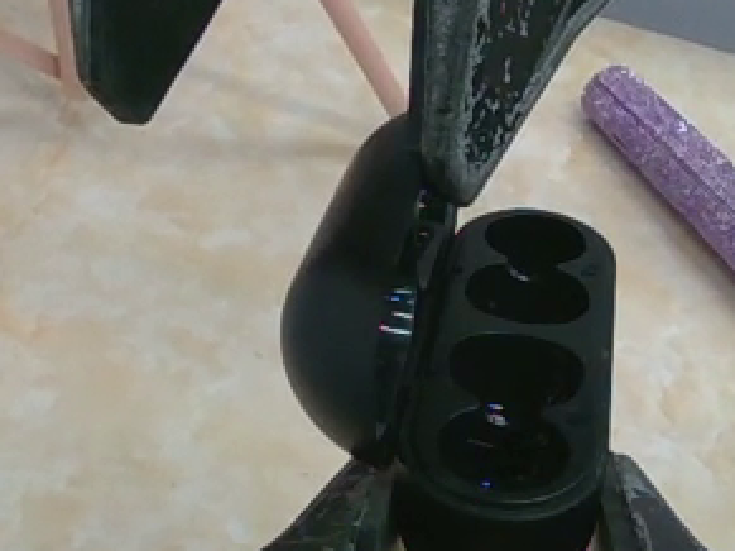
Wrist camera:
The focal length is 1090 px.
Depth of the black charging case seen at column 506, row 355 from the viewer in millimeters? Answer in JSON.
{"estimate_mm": 129}
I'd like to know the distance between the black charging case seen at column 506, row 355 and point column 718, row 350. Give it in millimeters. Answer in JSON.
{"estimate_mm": 436}
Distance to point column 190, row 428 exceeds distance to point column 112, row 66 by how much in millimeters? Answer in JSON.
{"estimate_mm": 331}
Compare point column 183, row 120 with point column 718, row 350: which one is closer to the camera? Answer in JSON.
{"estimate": "point column 718, row 350"}
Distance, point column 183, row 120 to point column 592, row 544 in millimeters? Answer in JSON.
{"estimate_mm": 541}
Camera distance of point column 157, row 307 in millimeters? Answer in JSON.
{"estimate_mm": 530}
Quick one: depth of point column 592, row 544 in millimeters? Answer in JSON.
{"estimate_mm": 117}
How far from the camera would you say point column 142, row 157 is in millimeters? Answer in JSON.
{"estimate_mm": 604}
